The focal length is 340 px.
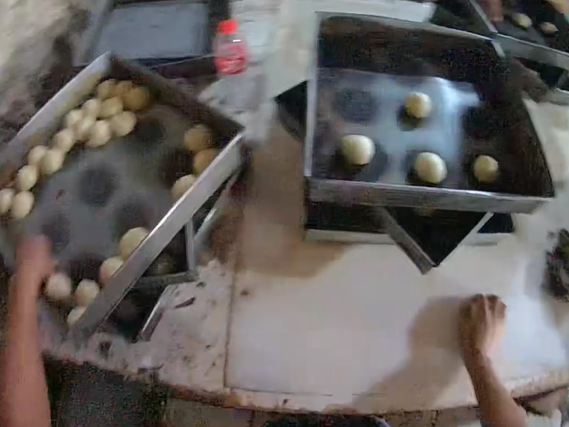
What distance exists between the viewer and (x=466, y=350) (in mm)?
480

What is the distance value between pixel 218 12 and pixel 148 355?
2.786ft

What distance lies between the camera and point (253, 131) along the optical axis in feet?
2.30

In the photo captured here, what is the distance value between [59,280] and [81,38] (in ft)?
2.42

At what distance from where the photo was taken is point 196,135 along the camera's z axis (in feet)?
1.81

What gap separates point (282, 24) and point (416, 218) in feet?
2.22

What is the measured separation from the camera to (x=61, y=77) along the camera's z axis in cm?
75.1

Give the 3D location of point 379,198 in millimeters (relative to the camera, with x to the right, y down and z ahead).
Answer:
(146, -23, 510)

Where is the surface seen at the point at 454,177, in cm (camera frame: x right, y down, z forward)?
(27.4, -5.7, 49.6)

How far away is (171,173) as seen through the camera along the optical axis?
0.53 metres

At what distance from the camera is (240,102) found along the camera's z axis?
0.74 metres

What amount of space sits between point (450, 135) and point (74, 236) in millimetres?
662

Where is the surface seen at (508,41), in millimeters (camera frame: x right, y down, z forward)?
(545, -418, 614)

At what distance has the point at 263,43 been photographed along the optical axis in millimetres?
804

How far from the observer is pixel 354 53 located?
58.9 centimetres

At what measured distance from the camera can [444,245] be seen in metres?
0.49

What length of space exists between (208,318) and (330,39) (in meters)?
0.56

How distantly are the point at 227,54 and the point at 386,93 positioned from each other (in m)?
0.33
